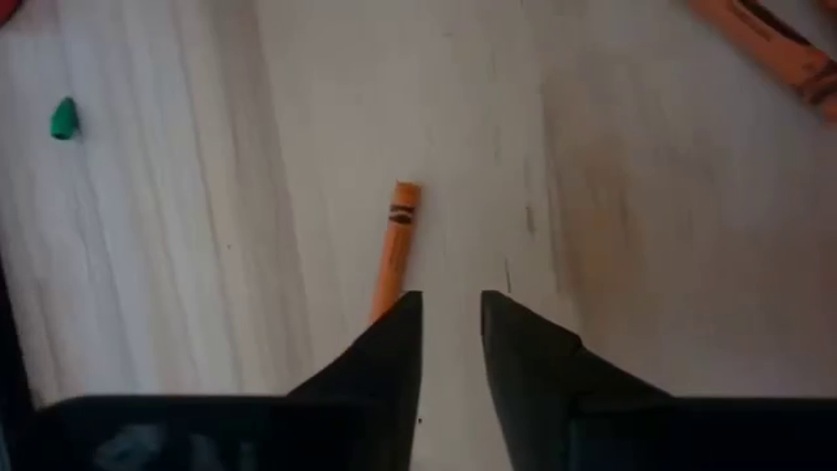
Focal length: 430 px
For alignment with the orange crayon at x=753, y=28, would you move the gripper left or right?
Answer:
right
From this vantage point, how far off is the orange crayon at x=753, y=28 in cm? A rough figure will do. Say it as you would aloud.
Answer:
eleven centimetres
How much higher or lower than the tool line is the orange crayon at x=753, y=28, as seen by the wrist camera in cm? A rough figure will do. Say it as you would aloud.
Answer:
seven centimetres up
